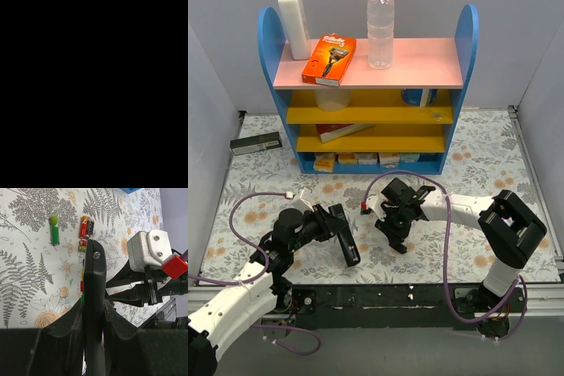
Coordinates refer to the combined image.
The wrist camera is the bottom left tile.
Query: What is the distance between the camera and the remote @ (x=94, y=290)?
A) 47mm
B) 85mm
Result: B
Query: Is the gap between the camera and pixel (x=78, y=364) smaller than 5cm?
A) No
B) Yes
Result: A
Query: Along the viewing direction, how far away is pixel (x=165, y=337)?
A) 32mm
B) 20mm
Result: A
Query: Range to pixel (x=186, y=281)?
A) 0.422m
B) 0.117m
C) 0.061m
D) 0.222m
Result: D
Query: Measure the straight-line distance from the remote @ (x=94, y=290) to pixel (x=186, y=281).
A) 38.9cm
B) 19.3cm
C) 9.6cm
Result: B
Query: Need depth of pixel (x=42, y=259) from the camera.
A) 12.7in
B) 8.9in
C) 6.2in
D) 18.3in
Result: B
